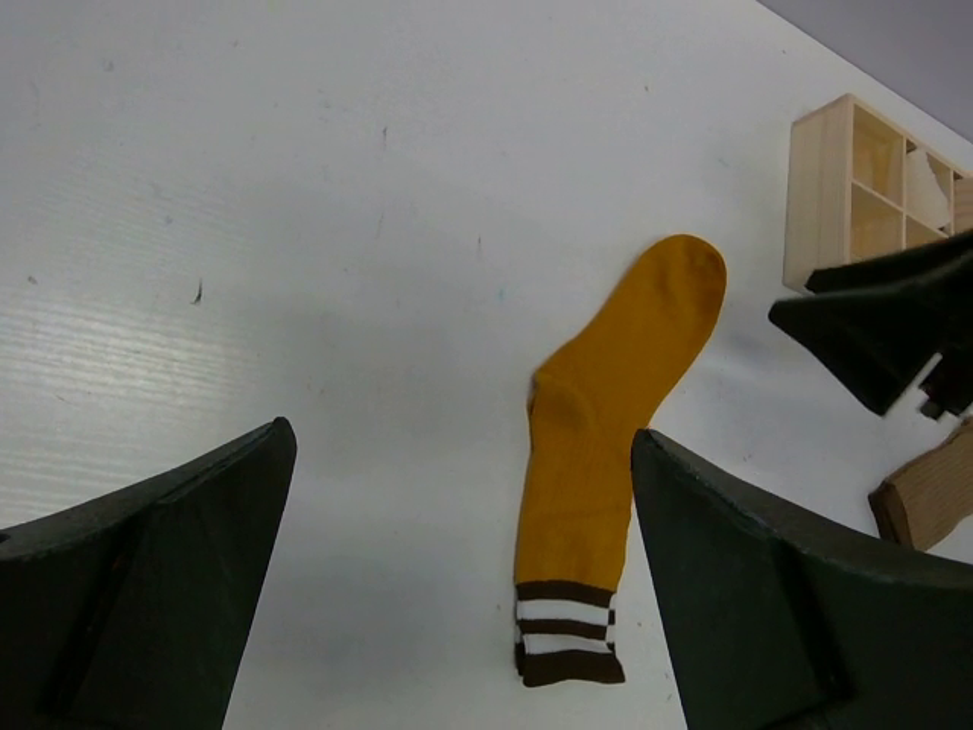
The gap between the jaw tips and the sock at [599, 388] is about 0.263m.
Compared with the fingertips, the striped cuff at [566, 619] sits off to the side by 0.056m right.
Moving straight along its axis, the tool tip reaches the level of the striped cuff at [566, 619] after 0.033m.
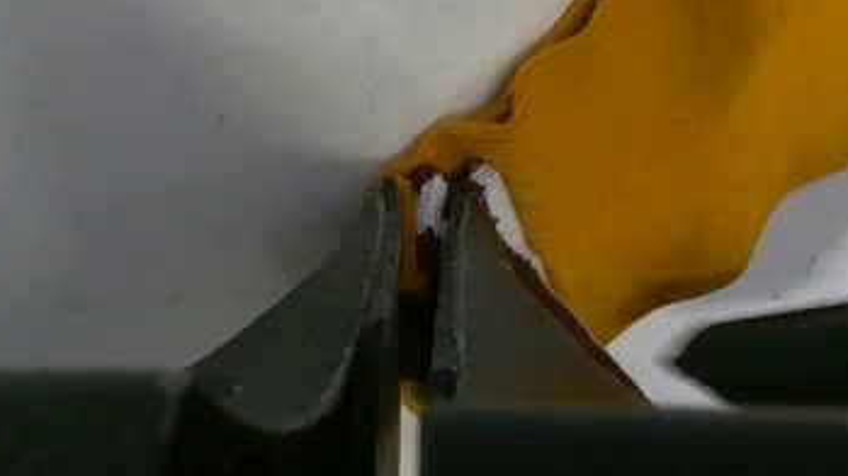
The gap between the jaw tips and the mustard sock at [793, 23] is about 0.093m.
